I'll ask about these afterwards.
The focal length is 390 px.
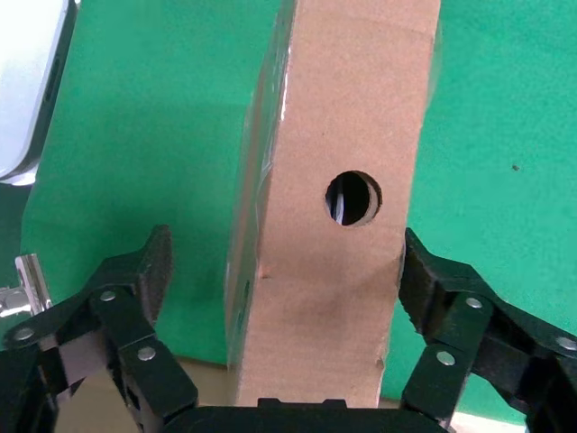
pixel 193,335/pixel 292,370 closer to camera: pixel 292,370
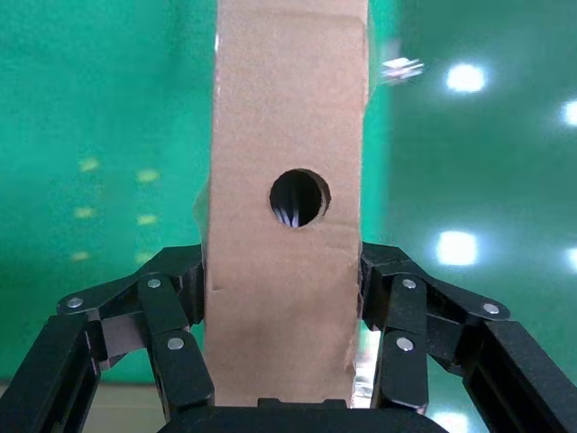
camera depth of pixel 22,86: 458mm
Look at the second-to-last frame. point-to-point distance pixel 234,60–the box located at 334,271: 306mm
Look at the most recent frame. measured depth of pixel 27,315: 430mm
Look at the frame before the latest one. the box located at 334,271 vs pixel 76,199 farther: pixel 76,199
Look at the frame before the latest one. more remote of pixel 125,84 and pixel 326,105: pixel 125,84
